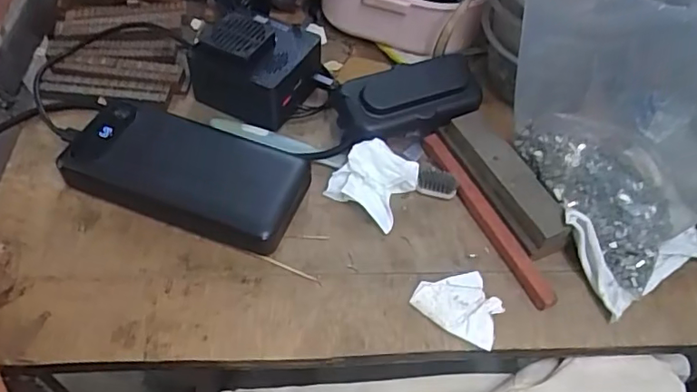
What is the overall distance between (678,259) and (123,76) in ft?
1.381

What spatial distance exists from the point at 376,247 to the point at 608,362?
0.546ft

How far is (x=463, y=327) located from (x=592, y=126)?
17.4 centimetres

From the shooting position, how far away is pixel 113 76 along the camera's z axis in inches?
17.04

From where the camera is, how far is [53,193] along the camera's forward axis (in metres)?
0.380

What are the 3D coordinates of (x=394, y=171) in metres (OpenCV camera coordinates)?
(0.031, -0.016, 0.384)

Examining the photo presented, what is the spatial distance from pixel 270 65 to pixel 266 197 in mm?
104

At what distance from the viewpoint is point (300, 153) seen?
0.399m

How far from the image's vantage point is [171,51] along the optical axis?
46.2 centimetres

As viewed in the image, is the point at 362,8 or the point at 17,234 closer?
the point at 17,234

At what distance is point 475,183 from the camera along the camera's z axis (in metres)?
0.388

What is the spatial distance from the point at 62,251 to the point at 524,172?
0.304 m

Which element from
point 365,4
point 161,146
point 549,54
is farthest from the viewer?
point 365,4

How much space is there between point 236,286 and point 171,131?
12.3cm

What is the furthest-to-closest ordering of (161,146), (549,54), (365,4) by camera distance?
1. (365,4)
2. (161,146)
3. (549,54)

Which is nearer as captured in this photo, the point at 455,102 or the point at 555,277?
the point at 555,277

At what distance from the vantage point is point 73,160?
0.368m

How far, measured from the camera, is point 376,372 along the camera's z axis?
14.00 inches

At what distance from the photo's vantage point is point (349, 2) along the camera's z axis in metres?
0.459

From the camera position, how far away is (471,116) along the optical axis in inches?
16.03

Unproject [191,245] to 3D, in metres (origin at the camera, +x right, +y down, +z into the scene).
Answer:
(-0.102, 0.032, 0.364)

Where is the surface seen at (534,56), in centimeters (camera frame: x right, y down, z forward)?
(11.5, -8.6, 34.8)

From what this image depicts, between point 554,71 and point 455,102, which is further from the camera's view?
point 455,102
